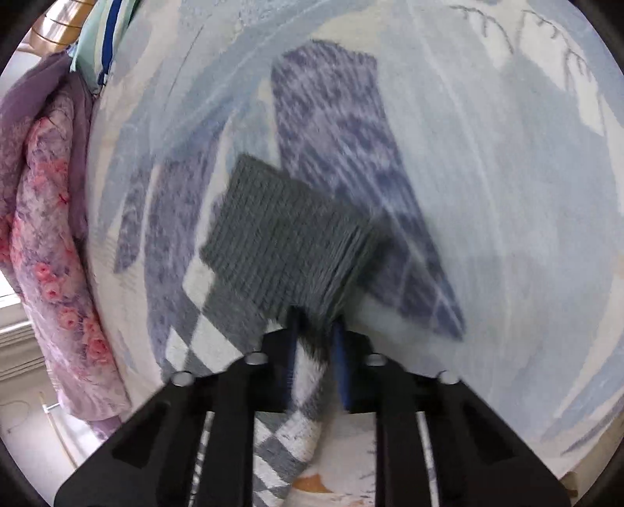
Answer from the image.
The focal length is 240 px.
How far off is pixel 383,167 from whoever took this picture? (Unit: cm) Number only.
11.7
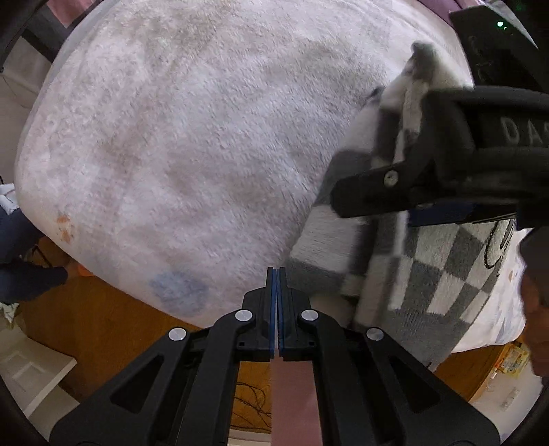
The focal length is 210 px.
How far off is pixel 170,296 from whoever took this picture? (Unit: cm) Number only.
21.6
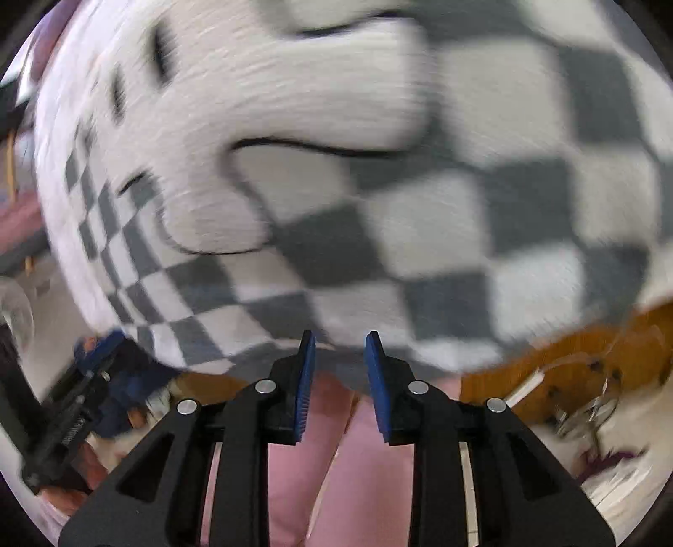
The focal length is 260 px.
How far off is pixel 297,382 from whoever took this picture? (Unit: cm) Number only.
7.9
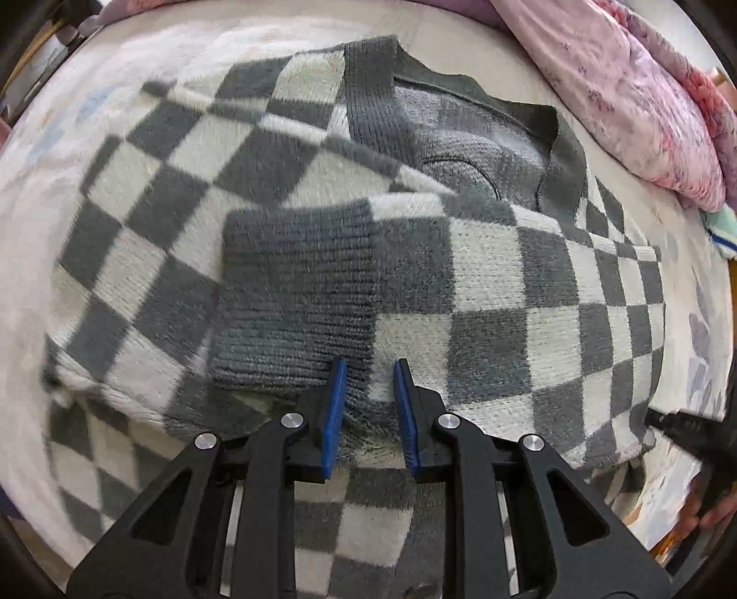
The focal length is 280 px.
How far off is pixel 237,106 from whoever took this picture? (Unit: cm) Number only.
14.6
